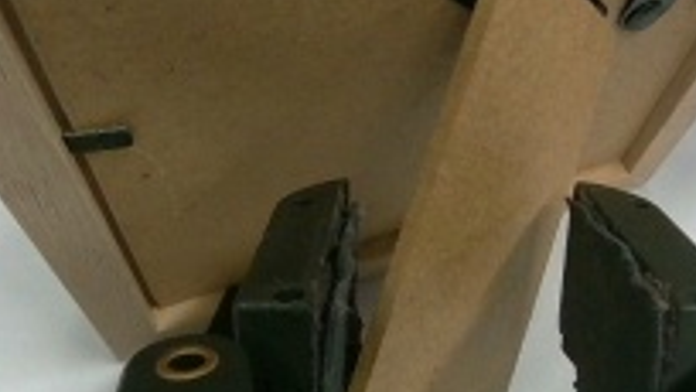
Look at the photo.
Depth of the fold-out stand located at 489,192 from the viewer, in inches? Close to 3.5 inches.
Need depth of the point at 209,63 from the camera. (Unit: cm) The camera is 9.4 centimetres from the point at 209,63.
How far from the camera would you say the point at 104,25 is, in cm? The point at 104,25 sits about 8.4 centimetres away.
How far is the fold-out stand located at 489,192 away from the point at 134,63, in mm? 45 millimetres
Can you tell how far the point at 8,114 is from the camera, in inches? The camera is 3.5 inches from the point at 8,114.
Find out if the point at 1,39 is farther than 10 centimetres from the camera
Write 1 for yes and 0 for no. 0
